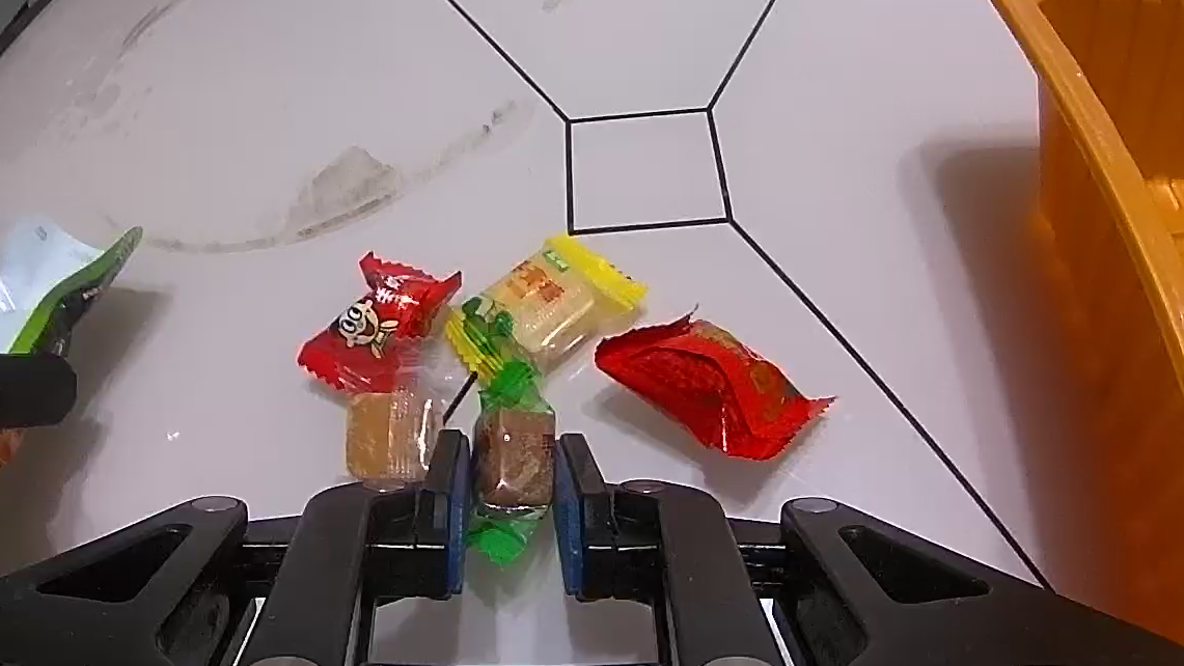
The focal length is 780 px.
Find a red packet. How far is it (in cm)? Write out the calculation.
Location: (698, 375)
Edges: (684, 424), (736, 341)
Apparent span = sqrt((736 - 684)^2 + (424 - 341)^2) = 98 px
Actual span: about 2.1 cm
Distance from the camera = focal length * actual span / apparent span = 780 * 2.1 / 98 = 16.7 cm
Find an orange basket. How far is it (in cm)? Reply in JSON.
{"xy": [1148, 121], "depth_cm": 16.8}
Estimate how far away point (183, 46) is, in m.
0.319
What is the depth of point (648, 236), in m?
0.211
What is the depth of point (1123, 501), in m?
0.136
